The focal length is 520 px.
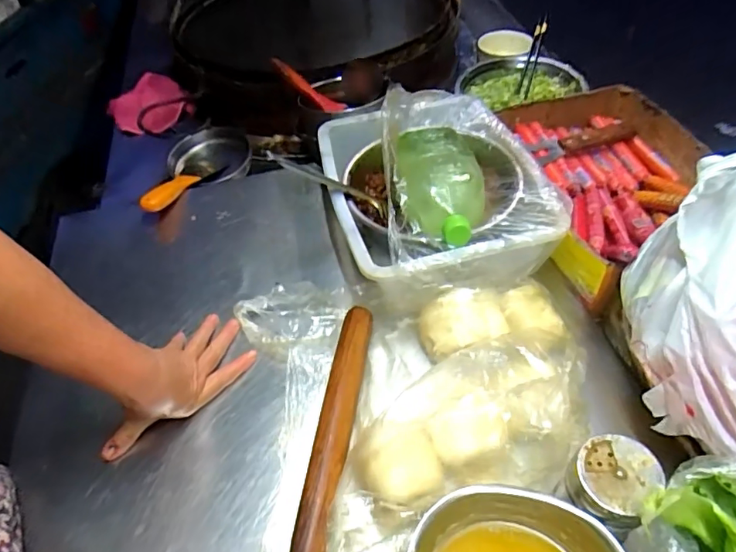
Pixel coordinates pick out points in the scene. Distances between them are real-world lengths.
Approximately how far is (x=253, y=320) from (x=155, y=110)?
0.619 metres

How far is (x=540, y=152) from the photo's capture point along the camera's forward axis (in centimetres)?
76.1

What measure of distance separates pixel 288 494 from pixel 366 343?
174 mm

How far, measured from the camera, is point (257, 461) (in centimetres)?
51.3

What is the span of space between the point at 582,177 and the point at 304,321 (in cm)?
44.5

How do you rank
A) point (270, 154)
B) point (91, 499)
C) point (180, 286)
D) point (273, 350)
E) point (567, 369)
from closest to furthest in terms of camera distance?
point (567, 369)
point (91, 499)
point (273, 350)
point (180, 286)
point (270, 154)

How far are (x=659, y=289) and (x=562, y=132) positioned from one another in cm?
45.3

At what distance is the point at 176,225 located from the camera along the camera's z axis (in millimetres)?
787

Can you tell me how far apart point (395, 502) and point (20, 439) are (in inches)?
15.26

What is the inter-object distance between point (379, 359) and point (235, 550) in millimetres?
232

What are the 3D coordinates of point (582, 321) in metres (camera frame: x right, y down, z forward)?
(0.254, 0.054, 0.610)

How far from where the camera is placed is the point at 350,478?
0.449 metres

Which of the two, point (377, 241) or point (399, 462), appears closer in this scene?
point (399, 462)

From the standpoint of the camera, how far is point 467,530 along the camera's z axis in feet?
1.403

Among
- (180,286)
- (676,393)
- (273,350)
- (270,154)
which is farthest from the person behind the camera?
(270,154)

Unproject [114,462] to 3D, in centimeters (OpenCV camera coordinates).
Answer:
(-26.2, 19.4, 52.8)

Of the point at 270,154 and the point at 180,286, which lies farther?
the point at 270,154

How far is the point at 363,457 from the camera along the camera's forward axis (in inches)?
17.68

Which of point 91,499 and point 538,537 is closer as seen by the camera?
point 538,537

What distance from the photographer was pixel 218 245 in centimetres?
74.2

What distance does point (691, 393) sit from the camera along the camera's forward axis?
39.4cm

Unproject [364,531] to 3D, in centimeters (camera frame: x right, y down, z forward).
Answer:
(-0.3, 22.4, 44.3)

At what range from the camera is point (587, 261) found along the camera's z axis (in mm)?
593
